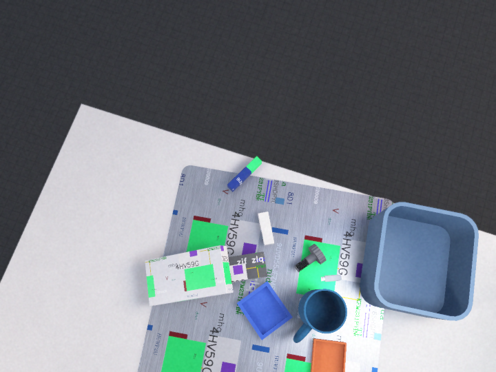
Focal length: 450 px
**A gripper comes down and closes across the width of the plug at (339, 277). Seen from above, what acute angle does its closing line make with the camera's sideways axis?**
87 degrees.

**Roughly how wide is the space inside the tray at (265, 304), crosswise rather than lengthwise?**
5.7 centimeters.

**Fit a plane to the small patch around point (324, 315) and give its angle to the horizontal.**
0 degrees.

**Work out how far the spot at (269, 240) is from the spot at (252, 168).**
14.5 centimeters.

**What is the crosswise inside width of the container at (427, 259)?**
14.9 centimeters.

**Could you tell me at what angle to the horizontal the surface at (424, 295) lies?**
0 degrees.

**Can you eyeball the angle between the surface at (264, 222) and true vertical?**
90 degrees.

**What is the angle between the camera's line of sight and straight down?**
14 degrees.

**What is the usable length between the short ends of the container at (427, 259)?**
16.7 centimeters.

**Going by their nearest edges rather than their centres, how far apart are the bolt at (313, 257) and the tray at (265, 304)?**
5.7 centimeters.

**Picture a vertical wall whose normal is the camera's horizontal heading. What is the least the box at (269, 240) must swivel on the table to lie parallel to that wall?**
79 degrees.

